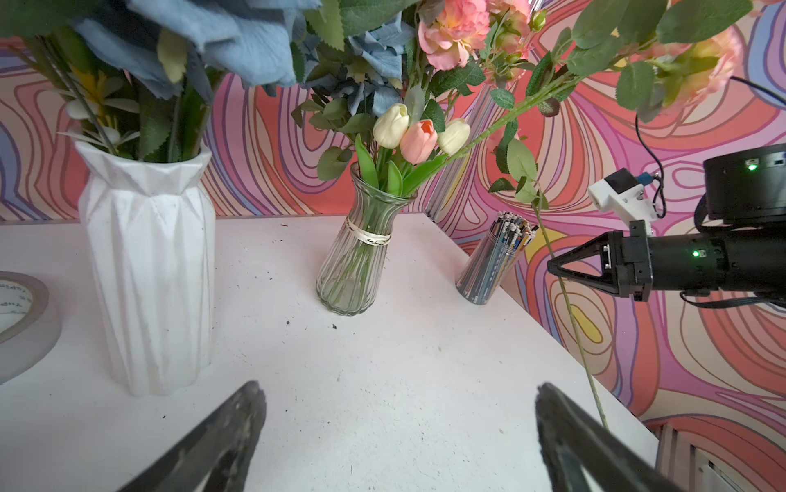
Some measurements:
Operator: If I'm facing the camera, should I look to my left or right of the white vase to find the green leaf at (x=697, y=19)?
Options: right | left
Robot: left
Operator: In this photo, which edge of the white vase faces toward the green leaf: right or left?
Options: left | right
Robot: right
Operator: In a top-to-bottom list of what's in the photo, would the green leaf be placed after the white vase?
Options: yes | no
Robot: no
